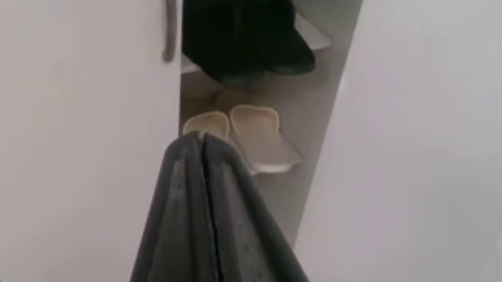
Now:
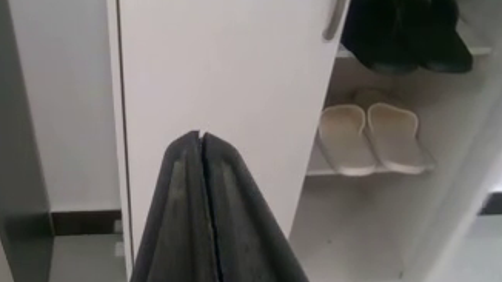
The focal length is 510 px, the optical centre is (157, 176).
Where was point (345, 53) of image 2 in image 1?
[191, 67]
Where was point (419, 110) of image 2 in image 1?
[279, 104]
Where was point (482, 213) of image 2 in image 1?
hidden
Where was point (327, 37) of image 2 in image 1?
[166, 59]
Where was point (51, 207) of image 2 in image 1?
out of view
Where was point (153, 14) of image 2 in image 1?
out of view
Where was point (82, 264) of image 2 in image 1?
out of view
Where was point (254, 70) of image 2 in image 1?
[97, 104]
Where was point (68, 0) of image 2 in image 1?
out of view
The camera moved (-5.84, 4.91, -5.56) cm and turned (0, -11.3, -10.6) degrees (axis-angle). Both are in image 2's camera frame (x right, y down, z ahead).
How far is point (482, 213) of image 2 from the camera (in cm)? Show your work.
In image 1: hidden, so can't triangulate
Depth ~ 126.1 cm
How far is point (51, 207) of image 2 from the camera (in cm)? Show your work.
In image 1: out of view, so can't triangulate
Depth ~ 117.6 cm
